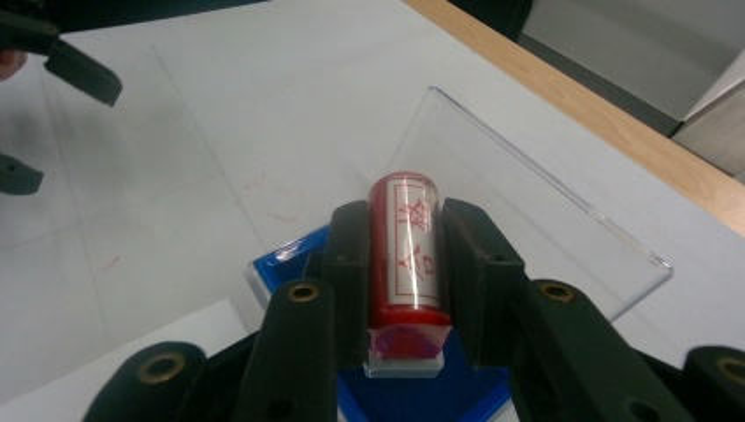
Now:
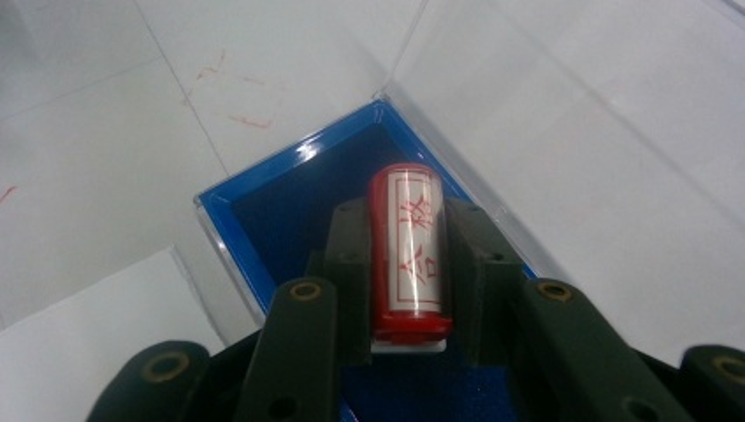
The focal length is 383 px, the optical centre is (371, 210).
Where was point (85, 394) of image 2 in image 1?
hidden
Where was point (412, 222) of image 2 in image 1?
moved
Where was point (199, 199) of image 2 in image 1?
[254, 264]
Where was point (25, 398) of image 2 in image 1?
hidden
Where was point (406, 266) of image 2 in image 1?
moved
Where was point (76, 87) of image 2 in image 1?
[162, 192]
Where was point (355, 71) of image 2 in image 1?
[352, 186]
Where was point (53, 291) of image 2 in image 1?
[145, 327]
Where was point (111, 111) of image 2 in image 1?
[186, 208]
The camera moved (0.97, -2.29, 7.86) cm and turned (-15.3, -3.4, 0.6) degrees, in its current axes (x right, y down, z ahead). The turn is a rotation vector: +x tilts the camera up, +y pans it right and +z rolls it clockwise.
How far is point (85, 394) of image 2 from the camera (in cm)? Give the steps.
Same point in image 1: hidden, so can't triangulate
Depth ~ 12.5 cm
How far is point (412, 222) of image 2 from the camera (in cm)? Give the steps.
Same point in image 1: it moved, so can't triangulate
Depth ~ 8.7 cm
